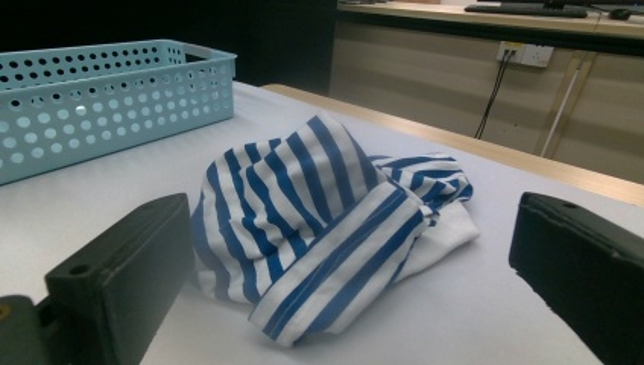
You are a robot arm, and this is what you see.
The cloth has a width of 12.8 cm.
